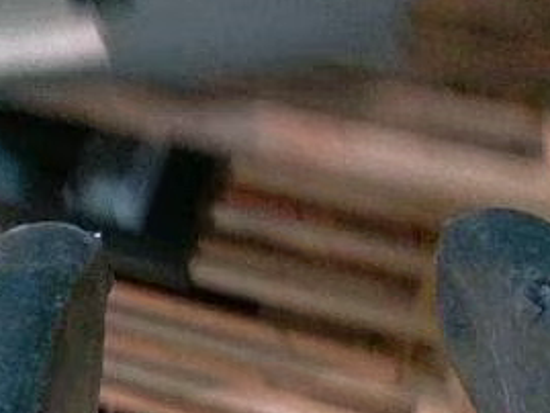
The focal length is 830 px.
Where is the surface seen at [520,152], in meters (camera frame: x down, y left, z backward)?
(-0.017, -0.076, -0.266)

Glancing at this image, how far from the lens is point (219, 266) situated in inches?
17.91

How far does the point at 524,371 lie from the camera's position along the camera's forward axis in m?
0.079

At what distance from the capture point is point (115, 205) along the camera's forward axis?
17.33 inches

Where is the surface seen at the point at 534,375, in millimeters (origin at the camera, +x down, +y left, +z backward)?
(15, -23, -77)

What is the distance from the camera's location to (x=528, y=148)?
0.877 ft

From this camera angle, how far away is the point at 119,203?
0.441m

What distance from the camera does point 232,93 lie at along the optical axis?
0.861 feet

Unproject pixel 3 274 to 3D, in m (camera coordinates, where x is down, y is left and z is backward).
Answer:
(0.006, 0.026, -0.077)

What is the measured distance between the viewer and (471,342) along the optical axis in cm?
9.3

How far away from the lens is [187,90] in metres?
0.259

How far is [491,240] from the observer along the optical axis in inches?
3.47
